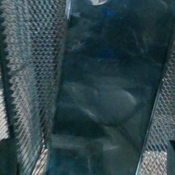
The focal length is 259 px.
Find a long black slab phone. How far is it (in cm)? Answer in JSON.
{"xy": [109, 105], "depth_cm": 18.2}
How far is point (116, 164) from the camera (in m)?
0.197
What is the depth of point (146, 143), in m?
0.211
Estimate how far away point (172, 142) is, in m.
0.142
